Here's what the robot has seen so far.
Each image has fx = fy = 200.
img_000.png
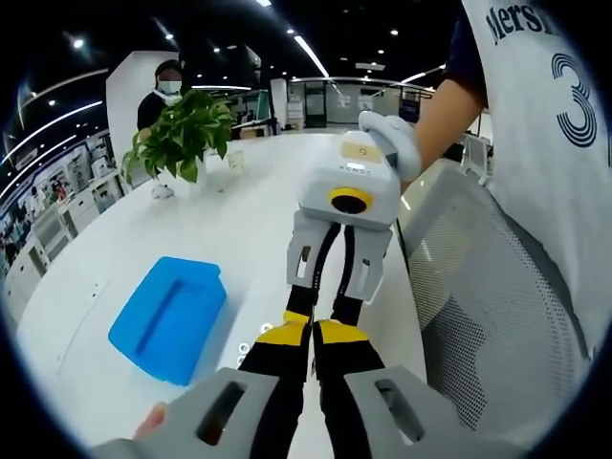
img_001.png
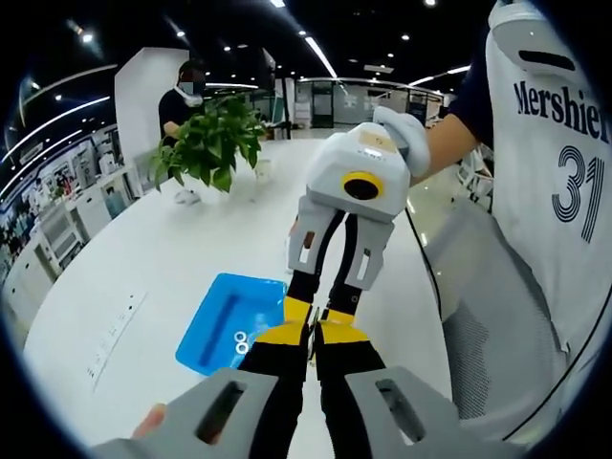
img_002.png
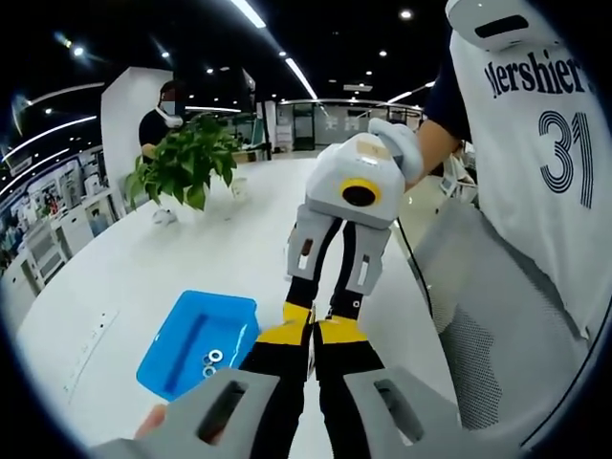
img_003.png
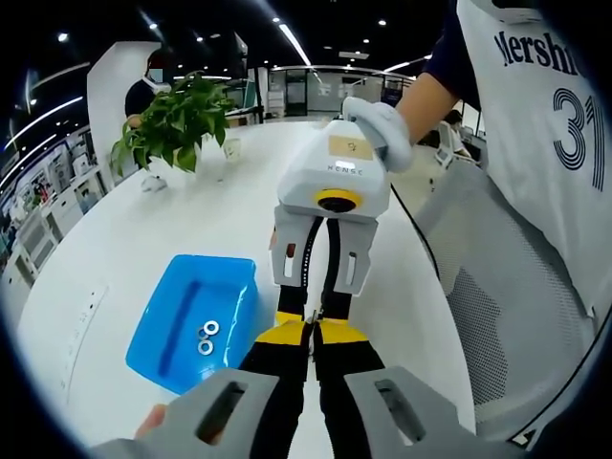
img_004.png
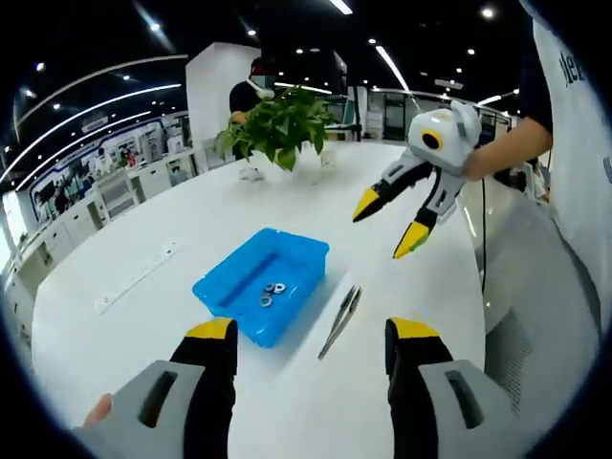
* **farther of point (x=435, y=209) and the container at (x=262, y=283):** the container at (x=262, y=283)
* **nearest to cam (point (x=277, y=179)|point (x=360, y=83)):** point (x=277, y=179)
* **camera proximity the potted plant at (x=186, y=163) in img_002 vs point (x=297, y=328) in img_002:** point (x=297, y=328) in img_002
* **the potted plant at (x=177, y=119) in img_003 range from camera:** 34.2 cm
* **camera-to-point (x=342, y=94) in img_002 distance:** 516.7 cm
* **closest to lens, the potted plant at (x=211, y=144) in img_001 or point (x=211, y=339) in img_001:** point (x=211, y=339) in img_001
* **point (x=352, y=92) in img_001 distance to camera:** 513.1 cm
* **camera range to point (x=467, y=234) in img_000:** 21.8 cm
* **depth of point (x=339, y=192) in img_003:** 10.7 cm
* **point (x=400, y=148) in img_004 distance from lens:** 130.2 cm
